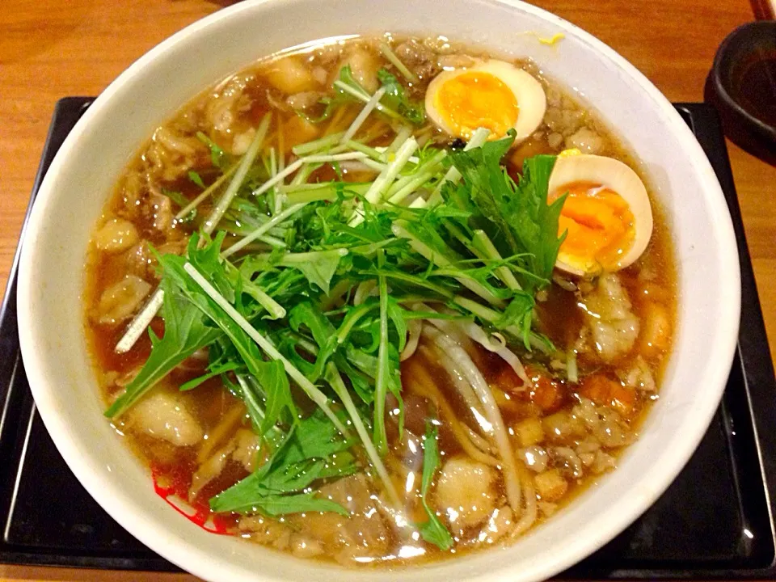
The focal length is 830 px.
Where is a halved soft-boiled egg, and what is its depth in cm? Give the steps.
Pixel: (486, 100)
Edge pixels: (426, 99), (546, 102)
Apparent size = √((546 − 426)² + (102 − 99)²) = 120 px
Actual size ≈ 4.3 cm
Distance from the camera = focal length × actual size ÷ apparent size = 830 × 4.3 ÷ 120 = 29.7 cm
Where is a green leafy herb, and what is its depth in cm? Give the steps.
Pixel: (293, 473)
Edge pixels: (213, 510), (347, 440)
Apparent size = √((347 − 213)² + (510 − 440)²) = 151 px
Actual size ≈ 4.3 cm
Distance from the camera = focal length × actual size ÷ apparent size = 830 × 4.3 ÷ 151 = 23.6 cm
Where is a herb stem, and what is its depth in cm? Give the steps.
Pixel: (266, 347)
Edge pixels: (185, 264), (347, 434)
Apparent size = √((347 − 185)² + (434 − 264)²) = 235 px
Actual size ≈ 6.5 cm
Distance from the camera = focal length × actual size ÷ apparent size = 830 × 6.5 ÷ 235 = 23.0 cm
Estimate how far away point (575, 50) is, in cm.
28.4
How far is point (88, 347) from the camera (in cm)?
25.3
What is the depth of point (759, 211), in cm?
31.2
